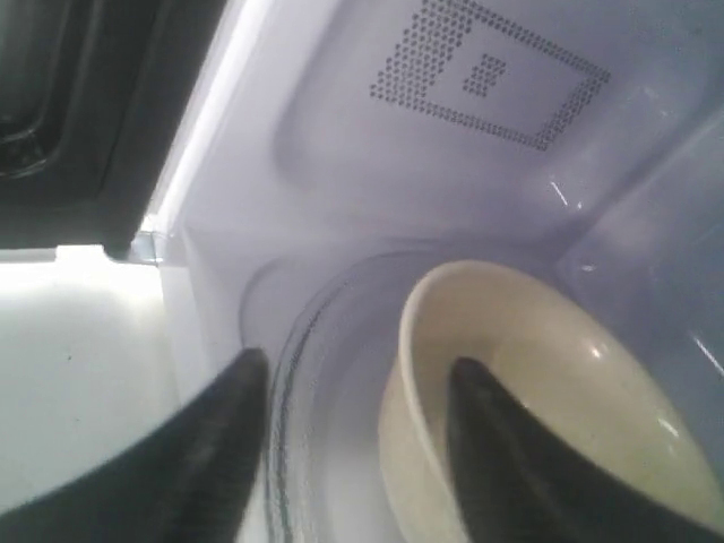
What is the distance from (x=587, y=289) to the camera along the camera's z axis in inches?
14.05

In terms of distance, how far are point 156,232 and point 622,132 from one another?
24.8cm

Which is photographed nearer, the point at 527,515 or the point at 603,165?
the point at 527,515

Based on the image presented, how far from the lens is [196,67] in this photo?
192mm

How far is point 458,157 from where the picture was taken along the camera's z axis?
0.953 feet

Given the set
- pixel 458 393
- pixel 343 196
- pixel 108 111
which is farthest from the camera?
pixel 343 196

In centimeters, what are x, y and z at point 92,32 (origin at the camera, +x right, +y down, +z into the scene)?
(-8.4, -6.8, 17.7)

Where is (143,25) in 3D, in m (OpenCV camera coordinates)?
(-0.069, -0.070, 0.177)

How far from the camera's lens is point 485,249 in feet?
1.129

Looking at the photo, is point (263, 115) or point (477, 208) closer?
point (263, 115)

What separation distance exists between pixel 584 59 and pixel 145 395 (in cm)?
24.9

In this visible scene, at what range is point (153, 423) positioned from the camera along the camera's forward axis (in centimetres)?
22.0

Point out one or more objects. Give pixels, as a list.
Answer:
- glass turntable [296,373]

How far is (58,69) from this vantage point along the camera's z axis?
7.36 inches

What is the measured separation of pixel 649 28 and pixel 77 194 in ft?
0.869

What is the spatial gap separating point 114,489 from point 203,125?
0.166 meters

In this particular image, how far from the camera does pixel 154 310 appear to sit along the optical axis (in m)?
0.255

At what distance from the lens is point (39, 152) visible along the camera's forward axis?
202 millimetres
